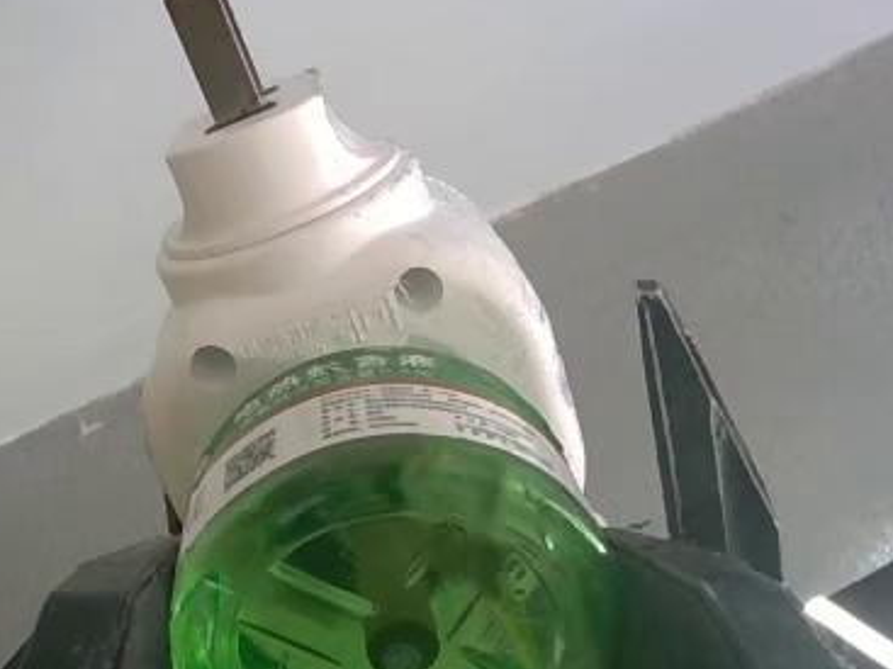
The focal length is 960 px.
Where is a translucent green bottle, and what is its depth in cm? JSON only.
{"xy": [395, 609], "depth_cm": 8.9}
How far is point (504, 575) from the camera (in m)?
0.09
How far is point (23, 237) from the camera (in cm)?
36.2
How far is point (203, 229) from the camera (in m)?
0.11
